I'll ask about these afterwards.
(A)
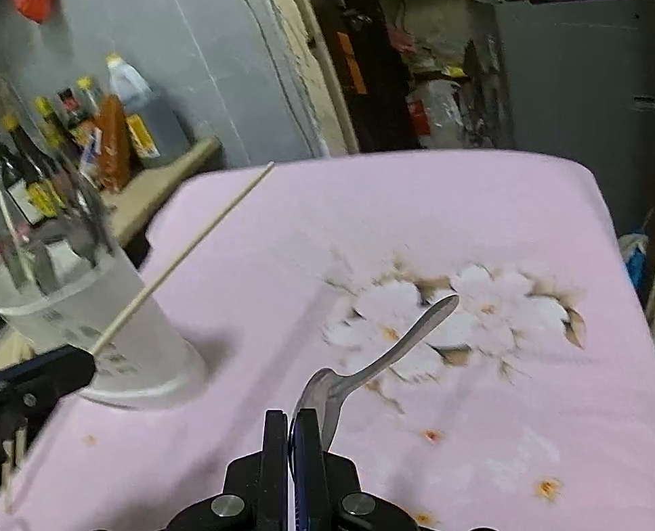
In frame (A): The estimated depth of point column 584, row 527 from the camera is 15 centimeters.
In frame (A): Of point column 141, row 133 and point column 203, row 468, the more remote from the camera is point column 141, row 133.
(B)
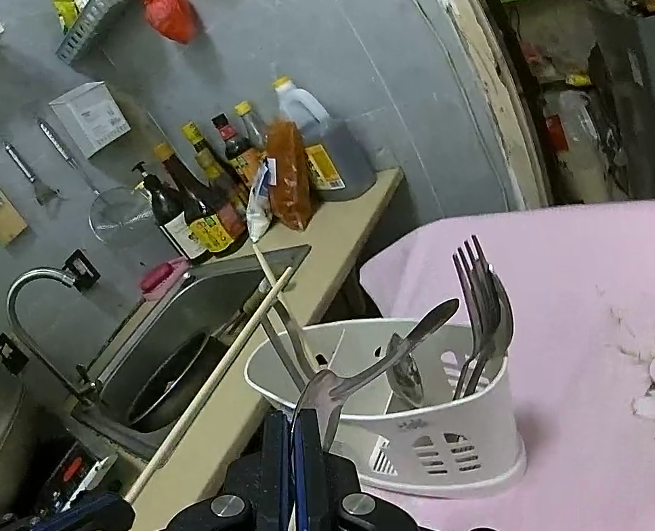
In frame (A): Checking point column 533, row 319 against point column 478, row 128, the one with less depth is point column 533, row 319.
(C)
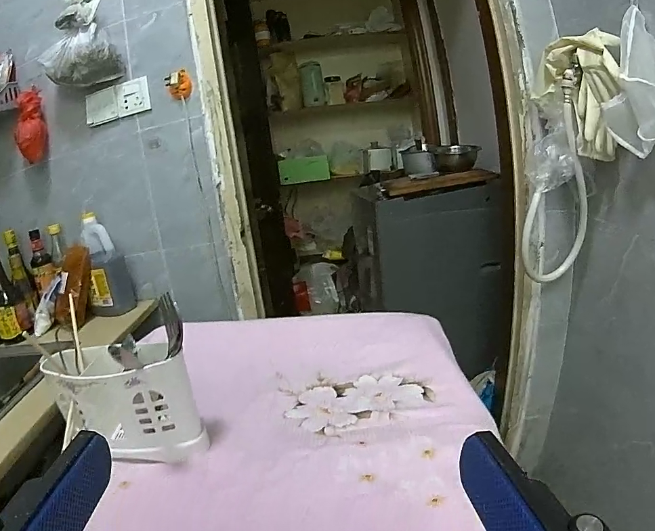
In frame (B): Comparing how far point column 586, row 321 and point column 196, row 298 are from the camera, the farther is point column 196, row 298.
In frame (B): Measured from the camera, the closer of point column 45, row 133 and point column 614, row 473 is point column 614, row 473.
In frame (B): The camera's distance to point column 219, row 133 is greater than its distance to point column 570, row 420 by 57 centimeters.
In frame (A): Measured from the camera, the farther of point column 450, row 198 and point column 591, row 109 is point column 591, row 109.
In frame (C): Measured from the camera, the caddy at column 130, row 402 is 38 centimeters away.
